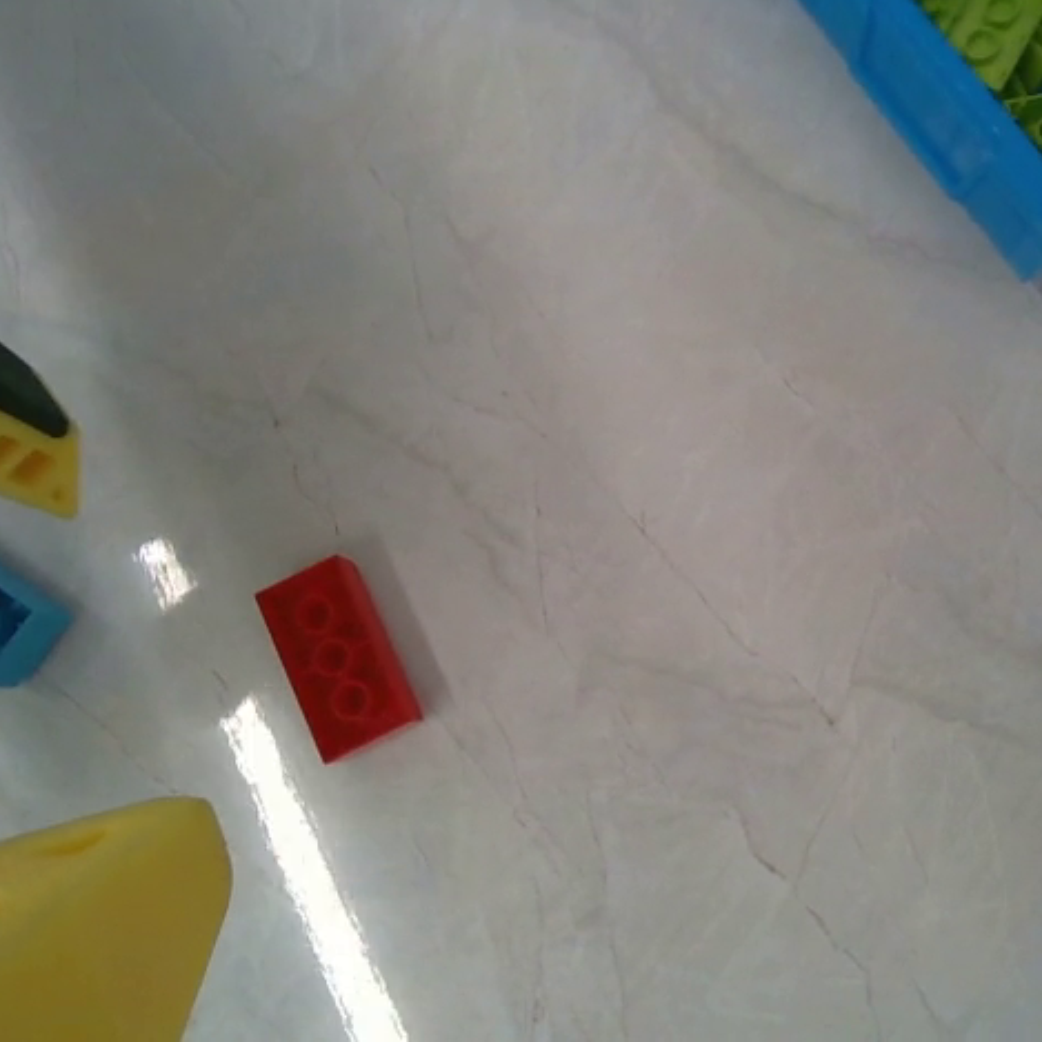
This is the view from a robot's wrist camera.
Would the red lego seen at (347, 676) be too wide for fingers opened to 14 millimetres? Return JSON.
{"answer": true}
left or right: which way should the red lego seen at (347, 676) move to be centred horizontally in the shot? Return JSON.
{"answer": "right"}
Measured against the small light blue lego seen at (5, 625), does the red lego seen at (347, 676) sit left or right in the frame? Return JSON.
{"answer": "right"}
